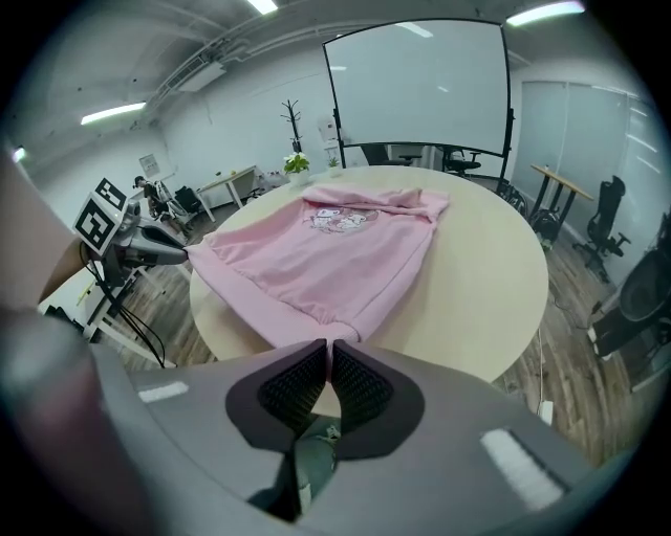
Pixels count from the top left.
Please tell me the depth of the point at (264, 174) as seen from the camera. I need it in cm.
298.9 cm

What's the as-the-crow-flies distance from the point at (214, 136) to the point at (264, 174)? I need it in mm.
1554 mm

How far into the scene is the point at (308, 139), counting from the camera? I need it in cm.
249.1 cm

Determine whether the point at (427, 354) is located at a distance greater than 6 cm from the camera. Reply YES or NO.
YES

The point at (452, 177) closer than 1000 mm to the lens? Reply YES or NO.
YES

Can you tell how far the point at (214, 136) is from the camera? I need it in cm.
243.7 cm

